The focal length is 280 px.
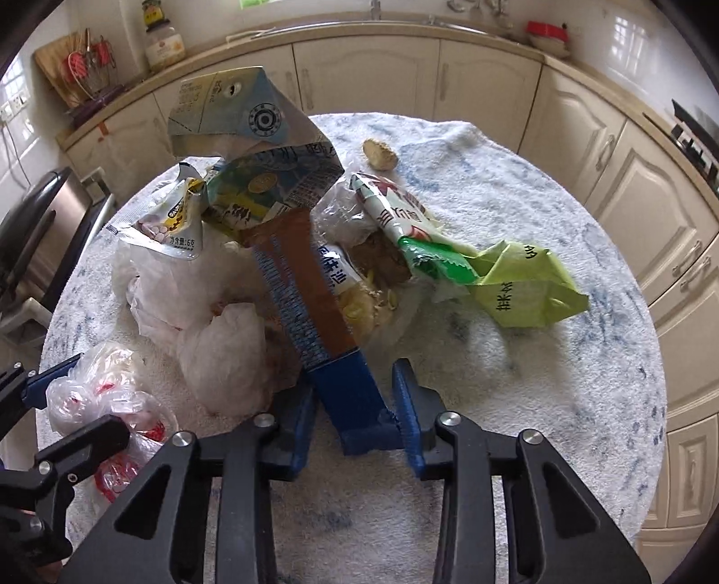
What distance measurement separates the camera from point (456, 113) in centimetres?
78.3

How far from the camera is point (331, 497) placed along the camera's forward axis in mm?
102

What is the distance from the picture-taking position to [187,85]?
0.228ft

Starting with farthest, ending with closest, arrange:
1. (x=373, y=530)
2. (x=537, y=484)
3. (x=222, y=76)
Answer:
(x=373, y=530) > (x=222, y=76) > (x=537, y=484)

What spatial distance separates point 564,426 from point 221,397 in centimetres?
17.4

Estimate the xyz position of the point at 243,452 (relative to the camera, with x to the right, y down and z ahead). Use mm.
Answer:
(-31, 43, 61)

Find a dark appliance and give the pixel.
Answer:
(40,224)

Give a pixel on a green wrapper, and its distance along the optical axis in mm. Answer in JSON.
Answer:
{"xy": [523, 283], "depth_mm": 121}

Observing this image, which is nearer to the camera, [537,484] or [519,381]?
[537,484]

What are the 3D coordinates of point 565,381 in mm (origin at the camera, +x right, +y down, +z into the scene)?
(118, 51, 121)

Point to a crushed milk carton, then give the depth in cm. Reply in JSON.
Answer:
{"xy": [257, 148], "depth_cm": 8.3}

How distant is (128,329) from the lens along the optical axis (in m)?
0.149

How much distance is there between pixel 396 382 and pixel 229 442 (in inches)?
2.54

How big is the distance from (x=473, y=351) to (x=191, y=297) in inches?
5.69

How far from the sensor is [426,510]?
0.096 metres

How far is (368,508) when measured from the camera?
3.88 inches

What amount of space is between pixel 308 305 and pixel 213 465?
0.066 m

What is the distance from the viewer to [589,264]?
0.530 ft

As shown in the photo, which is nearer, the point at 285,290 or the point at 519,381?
the point at 285,290

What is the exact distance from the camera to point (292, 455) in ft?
0.221
